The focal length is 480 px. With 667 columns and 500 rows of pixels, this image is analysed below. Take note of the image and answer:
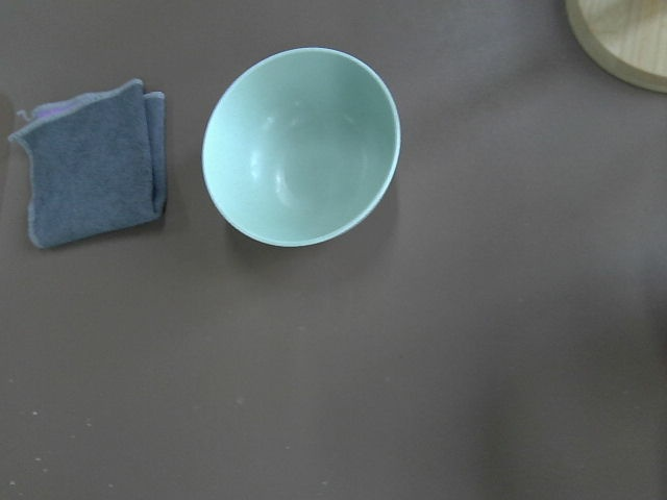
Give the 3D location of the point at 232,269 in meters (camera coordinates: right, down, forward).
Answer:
(-0.079, 0.016, 0.374)

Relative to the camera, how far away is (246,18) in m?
0.403

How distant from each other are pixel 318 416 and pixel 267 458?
0.161 ft

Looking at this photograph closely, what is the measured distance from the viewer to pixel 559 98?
1.093 ft

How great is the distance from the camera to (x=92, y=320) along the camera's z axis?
0.397 m

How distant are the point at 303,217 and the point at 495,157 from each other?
142 mm

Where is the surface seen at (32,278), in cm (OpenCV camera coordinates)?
(-26.2, 2.6, 41.7)

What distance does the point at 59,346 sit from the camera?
40.1cm

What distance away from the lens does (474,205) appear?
0.337 m

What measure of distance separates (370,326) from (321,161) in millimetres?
126

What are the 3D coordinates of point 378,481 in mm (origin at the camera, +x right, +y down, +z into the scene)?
(30, 158, 326)

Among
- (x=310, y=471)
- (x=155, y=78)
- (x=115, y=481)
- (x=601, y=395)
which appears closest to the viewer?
(x=601, y=395)

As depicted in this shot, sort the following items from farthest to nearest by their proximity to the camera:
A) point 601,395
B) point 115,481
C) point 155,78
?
point 155,78 → point 115,481 → point 601,395

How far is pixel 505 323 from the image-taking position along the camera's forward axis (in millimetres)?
322

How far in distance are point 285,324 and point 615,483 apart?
0.772ft

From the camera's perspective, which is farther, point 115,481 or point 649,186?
point 115,481

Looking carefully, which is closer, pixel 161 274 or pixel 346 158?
pixel 346 158

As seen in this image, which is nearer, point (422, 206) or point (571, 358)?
point (571, 358)

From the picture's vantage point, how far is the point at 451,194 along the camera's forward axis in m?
0.342

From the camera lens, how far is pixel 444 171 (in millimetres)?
345

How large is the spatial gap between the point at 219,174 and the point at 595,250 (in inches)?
10.10

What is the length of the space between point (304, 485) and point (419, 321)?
141mm

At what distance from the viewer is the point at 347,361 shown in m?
0.343
